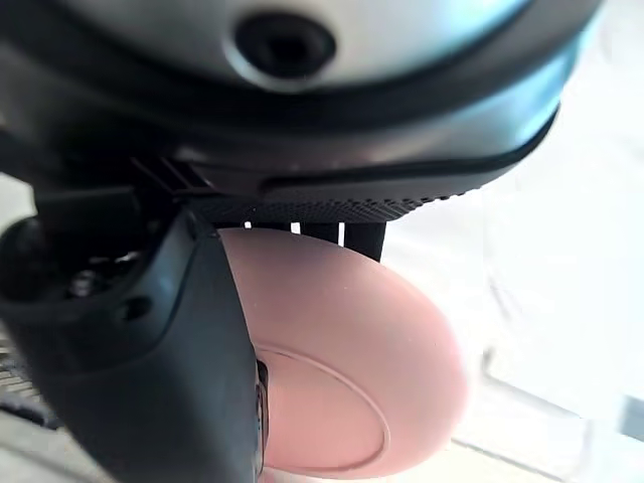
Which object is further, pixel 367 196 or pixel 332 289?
pixel 332 289

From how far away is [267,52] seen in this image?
45mm

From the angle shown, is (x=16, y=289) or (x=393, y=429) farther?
(x=393, y=429)

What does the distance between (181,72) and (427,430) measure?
0.521 feet

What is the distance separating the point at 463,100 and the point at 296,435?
16.9 cm

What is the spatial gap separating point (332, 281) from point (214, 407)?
62mm

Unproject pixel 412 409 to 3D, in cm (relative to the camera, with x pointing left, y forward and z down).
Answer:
(-4.1, 13.7, 7.1)

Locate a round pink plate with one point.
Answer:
(352,372)

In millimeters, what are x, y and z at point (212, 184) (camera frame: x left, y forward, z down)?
(23, 63, -14)

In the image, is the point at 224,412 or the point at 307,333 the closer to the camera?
the point at 224,412

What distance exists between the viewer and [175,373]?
0.191 feet

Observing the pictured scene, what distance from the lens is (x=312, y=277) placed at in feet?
0.389

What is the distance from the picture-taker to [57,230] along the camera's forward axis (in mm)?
53

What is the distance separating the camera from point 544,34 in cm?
4.4

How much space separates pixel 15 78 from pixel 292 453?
0.613 ft

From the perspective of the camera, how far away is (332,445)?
0.156 meters

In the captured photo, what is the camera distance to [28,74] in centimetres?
4.3

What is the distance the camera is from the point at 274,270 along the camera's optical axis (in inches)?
4.63
